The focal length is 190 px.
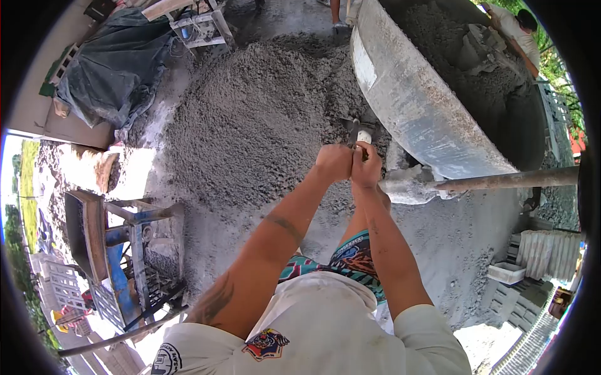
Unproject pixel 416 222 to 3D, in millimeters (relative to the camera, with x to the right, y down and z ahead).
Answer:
(1067, 250, 1500)

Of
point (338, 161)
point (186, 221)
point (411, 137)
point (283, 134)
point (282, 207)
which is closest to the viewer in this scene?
point (282, 207)

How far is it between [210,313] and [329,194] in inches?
49.80

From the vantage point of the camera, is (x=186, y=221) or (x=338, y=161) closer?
(x=338, y=161)

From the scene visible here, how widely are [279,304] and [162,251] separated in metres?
1.828

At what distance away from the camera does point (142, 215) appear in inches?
39.64

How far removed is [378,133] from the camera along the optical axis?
1.122 metres

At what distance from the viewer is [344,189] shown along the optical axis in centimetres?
136.4

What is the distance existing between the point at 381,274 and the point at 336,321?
0.512ft

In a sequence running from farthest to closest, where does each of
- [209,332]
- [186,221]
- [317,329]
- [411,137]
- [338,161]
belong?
[186,221]
[411,137]
[338,161]
[317,329]
[209,332]

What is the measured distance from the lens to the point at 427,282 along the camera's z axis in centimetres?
141.9

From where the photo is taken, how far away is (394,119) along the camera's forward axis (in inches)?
31.08

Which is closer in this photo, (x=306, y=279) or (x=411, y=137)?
(x=306, y=279)

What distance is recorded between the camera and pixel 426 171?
86.9 centimetres

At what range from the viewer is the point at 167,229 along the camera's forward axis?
1.567m

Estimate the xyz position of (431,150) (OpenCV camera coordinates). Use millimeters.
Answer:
(617, -202, 729)

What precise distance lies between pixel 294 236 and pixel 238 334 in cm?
20.5

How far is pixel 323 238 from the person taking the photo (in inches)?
58.68

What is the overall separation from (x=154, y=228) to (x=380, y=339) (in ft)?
7.057

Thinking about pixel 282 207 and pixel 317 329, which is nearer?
pixel 317 329

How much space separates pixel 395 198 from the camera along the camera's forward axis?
1.094 metres

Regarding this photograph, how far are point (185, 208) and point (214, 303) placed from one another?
5.211 ft

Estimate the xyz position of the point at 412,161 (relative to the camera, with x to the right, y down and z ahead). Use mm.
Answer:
(664, -193, 979)
